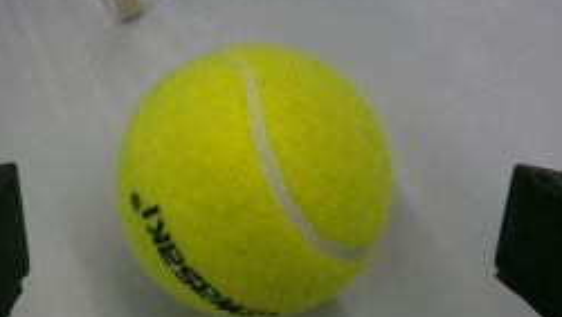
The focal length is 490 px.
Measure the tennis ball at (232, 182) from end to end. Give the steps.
True span ~ 5.9 cm
Endpoints: (118, 182), (390, 182)
Span in the image = 390 - 118 = 272 px
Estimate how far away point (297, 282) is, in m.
0.098
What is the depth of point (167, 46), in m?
0.190
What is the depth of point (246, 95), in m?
0.097
